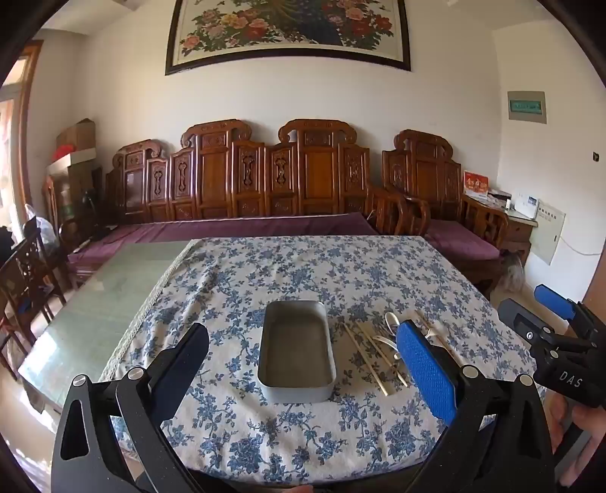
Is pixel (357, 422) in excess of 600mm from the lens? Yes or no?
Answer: no
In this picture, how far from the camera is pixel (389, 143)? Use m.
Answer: The camera is 1.445m from pixel (389, 143).
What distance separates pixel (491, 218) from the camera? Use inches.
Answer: Approximately 45.9in.
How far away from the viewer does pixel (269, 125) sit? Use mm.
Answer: It's 1388mm away.
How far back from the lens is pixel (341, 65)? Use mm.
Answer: Around 1191mm.
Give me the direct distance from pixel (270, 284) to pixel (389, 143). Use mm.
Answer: Looks like 1401mm.
